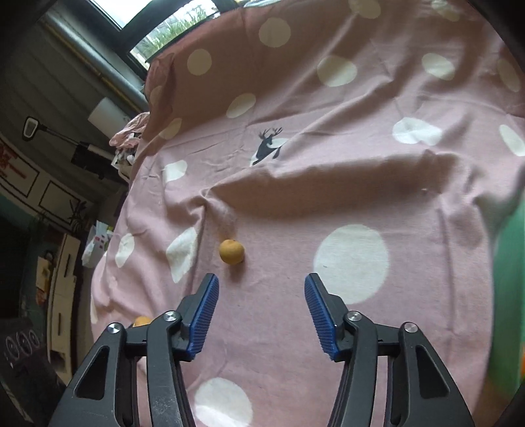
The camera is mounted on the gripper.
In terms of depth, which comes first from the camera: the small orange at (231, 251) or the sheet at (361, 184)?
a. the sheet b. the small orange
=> a
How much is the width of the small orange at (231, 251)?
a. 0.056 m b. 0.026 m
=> b
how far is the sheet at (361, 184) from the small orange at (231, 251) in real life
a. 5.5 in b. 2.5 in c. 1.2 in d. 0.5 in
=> a
